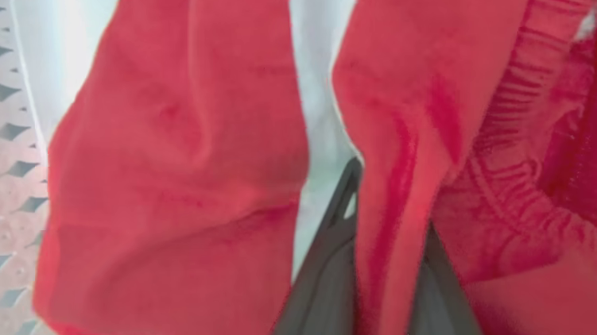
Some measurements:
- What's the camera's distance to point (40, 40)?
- 0.134m or so.
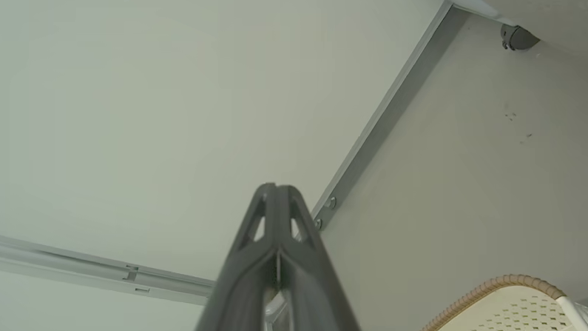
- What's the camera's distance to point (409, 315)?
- 0.709m or so.
